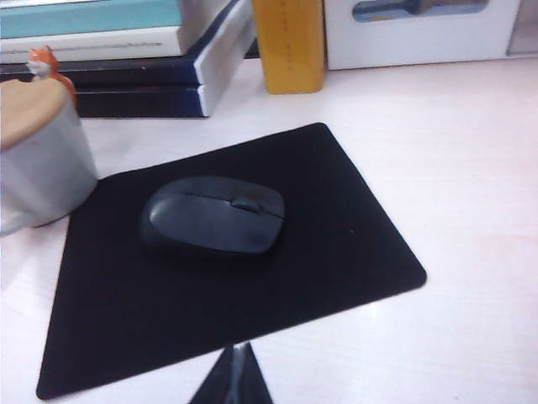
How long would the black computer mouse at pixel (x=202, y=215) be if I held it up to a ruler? 3.6 in
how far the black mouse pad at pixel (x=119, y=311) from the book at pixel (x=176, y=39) 10.2 in
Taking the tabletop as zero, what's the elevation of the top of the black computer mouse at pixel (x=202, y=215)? 1.5 in
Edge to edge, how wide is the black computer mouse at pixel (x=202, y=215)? 2.1 in
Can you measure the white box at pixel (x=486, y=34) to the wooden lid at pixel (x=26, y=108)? 15.7 in
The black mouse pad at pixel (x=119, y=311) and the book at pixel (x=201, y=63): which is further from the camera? the book
